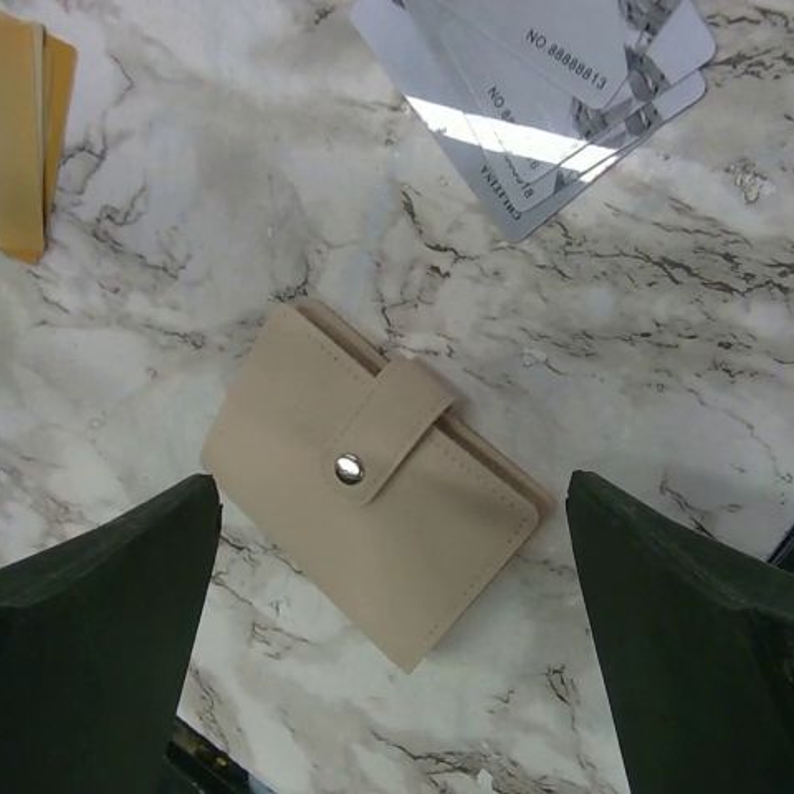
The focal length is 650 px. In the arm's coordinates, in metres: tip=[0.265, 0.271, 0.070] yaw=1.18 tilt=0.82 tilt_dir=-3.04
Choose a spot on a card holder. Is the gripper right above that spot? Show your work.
Card holder: at (341, 447)
Going straight down, the gripper lands at: (467, 444)
Error right in the image ≈ -0.040 m
Error up in the image ≈ -0.003 m
Image right, in the arm's axes = (cos(yaw), sin(yaw)) = (cos(1.18), sin(1.18)) = (0.381, 0.925)
Image up, in the arm's axes = (-sin(yaw), cos(yaw)) = (-0.925, 0.381)
Move = error right × image right + error up × image up = -0.040 × (0.381, 0.925) + (-0.003) × (-0.925, 0.381) = (-0.012, -0.038) m
New position = tip + move = (0.265, 0.271) + (-0.012, -0.038) = (0.253, 0.233) m
Length of the move = √((-0.012)² + (-0.038)²) = 0.040 m
Lined up (within 0.02 m)? 0.040 ≥ 0.02, so no
